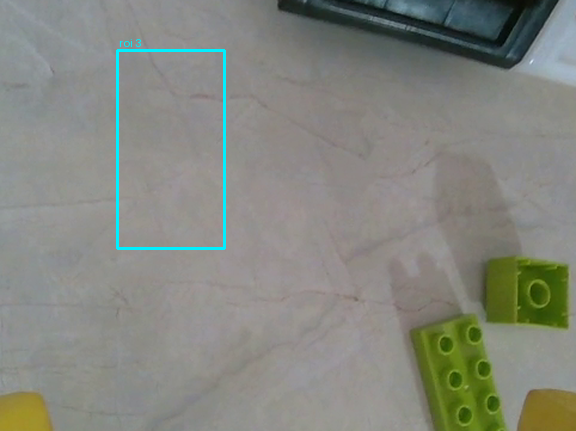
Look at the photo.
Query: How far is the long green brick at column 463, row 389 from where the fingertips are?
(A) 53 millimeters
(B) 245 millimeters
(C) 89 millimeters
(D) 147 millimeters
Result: (D) 147 millimeters
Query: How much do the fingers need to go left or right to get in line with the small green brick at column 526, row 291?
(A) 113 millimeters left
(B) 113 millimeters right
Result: (B) 113 millimeters right
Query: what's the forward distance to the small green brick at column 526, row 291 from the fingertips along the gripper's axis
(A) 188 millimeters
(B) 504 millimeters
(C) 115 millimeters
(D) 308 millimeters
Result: (C) 115 millimeters
